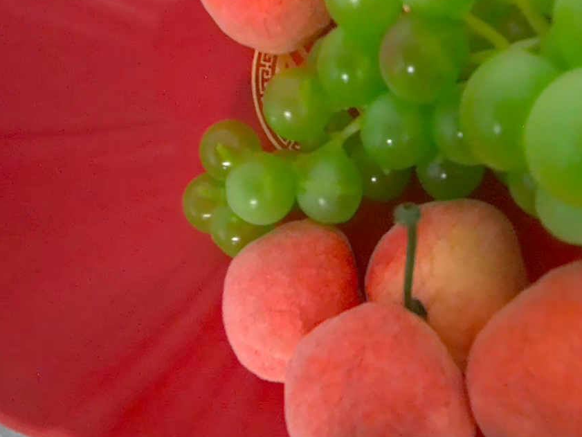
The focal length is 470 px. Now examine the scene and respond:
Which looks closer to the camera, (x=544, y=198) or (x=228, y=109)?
(x=544, y=198)

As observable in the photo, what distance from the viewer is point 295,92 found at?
0.126 metres

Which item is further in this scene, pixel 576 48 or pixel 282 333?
pixel 282 333

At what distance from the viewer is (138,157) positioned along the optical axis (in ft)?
0.582

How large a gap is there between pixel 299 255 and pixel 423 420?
5.2 centimetres

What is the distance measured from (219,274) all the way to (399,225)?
0.244 feet

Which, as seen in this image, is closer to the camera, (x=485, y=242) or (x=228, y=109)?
(x=485, y=242)

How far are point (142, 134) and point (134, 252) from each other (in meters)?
0.039

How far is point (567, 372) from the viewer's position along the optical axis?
0.069 metres

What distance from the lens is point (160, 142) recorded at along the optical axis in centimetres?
17.8

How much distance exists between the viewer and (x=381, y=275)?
0.112 m

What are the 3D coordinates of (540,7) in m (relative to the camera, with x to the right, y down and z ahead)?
(0.052, -0.041, 0.090)

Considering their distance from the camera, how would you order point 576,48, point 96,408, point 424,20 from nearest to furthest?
point 576,48
point 424,20
point 96,408

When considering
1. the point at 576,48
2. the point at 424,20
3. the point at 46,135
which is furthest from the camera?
the point at 46,135

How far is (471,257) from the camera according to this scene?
0.102 metres

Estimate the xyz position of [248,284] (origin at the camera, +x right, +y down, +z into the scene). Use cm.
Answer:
(-1.0, 1.6, 12.4)

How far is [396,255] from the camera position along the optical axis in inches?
4.34

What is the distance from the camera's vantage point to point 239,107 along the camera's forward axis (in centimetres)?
16.9

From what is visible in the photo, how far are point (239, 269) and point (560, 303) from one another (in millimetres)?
81

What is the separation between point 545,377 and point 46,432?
0.128 m

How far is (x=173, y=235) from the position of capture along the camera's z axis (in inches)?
6.91

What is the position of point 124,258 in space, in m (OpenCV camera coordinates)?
(-0.053, 0.013, 0.170)

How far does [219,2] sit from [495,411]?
0.117 meters
